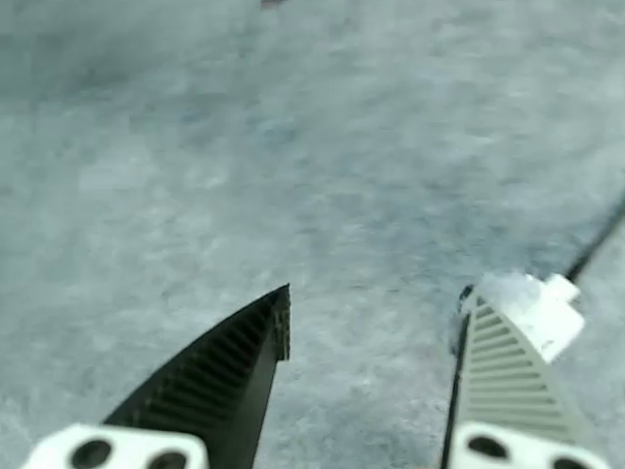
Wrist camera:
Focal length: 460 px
Camera-to-point at 17,367 range? A rough figure will do. -> The camera is separated from the point at 17,367 by 22cm.
Tell me the distance between the camera and the point at 416,312. A rough figure will do. -> Relative to the camera, the point at 416,312 sits at a depth of 21cm.
How much distance separates the camera from the point at 437,361? A rough figure will do. -> In this image, the depth of the point at 437,361 is roughly 22cm.
Report the depth value at the point at 126,274. A rough figure will do. -> Measured from the camera, the point at 126,274 is 20cm away.
I want to know how far the point at 1,105 is from the camera. A rough figure will do. -> The point at 1,105 appears at a camera distance of 17cm.
Compute the norm of the vector from the point at 332,252 to the point at 437,361. A rough figure will do. -> A straight line from the point at 332,252 to the point at 437,361 would be 8cm long.
I'd like the distance from the camera to the point at 332,252. A rough figure will do. -> The distance between the lens and the point at 332,252 is 19cm.
